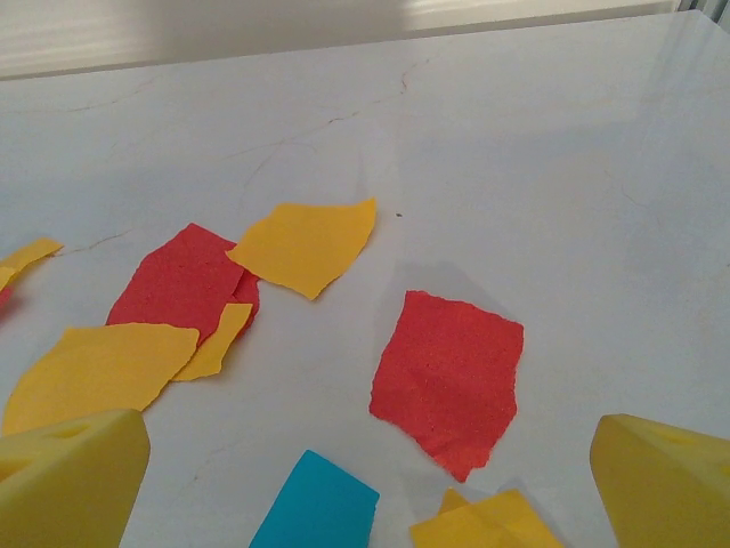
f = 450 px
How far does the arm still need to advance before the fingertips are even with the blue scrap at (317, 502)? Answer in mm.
31 millimeters
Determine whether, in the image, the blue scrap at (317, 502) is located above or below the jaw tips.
below
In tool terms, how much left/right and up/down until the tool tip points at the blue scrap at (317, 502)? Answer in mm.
left 17 millimeters / down 65 millimeters
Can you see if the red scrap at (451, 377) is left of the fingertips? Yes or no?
no
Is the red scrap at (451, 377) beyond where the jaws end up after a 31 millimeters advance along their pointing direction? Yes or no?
yes
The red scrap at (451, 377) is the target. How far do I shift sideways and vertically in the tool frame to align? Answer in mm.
right 33 millimeters / down 43 millimeters
